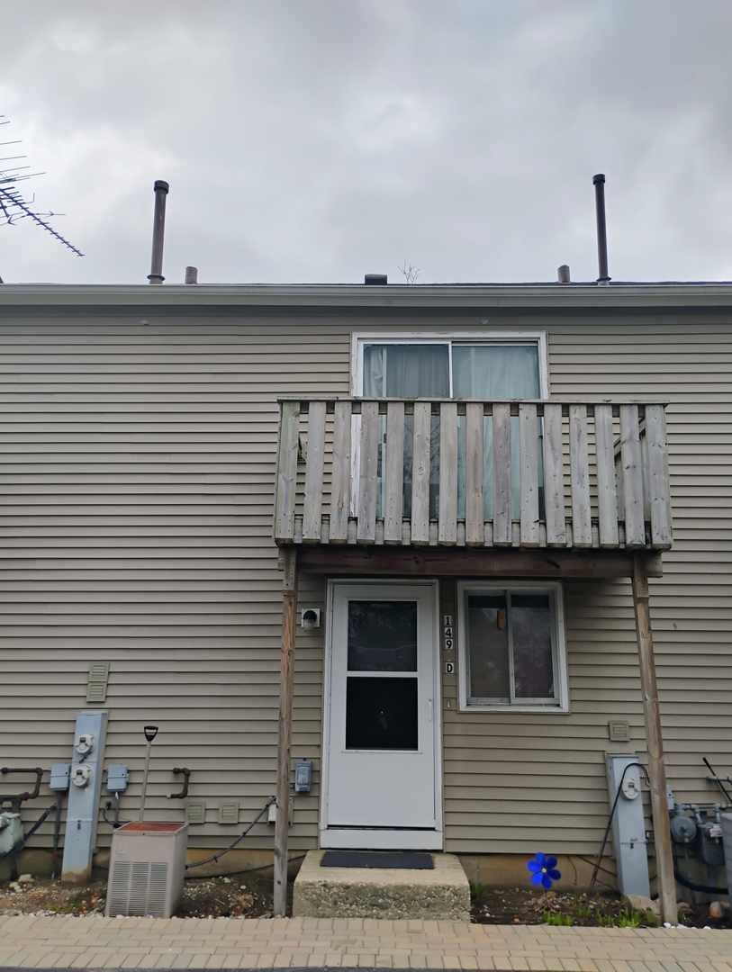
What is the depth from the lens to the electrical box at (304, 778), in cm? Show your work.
Opposite edges: (304, 759), (302, 792)
Real span parallel to the image plane ~ 28.0 cm
Span in the image = sqrt((304 - 302)**2 + (792 - 759)**2) = 33 px
Focal length ~ 790 px
Distance from the camera = focal length * real span / span in the image = 790 * 28.0 / 33 = 670.3 cm
